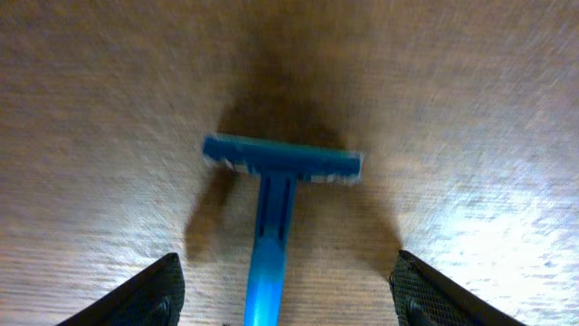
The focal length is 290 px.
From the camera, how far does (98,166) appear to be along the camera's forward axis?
92mm

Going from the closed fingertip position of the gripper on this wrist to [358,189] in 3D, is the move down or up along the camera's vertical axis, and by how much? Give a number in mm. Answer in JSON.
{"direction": "up", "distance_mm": 26}

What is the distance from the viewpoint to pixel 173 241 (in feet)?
0.329

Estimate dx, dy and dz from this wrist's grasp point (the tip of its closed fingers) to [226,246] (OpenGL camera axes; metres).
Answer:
(-0.021, 0.006, -0.005)

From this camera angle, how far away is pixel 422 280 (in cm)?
7.6

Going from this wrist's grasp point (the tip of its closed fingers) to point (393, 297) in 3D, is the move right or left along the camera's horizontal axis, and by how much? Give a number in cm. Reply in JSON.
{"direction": "right", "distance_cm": 3.6}

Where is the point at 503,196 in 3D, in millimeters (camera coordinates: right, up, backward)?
(65, -10, -88)

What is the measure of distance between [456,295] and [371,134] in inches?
1.76

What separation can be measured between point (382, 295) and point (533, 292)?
52mm

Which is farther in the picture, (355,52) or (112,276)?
(112,276)

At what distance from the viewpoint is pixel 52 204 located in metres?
0.098

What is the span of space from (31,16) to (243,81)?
0.059m

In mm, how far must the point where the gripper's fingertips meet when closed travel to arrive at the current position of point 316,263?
11

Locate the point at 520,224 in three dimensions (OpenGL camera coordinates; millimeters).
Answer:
(72, -19, -91)

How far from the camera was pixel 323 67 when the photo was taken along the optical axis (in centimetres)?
7.8

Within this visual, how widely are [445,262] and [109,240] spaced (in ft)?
0.377

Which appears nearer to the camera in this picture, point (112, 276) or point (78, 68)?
point (78, 68)

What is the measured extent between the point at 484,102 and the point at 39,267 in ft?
0.519

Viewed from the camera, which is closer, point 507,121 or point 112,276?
point 507,121

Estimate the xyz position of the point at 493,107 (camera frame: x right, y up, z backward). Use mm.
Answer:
(56, 16, -80)

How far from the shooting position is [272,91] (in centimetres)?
8.1

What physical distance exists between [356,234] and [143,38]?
0.085 meters

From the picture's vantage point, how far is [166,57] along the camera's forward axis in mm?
80

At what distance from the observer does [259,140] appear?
0.086 metres

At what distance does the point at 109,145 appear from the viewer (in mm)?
90
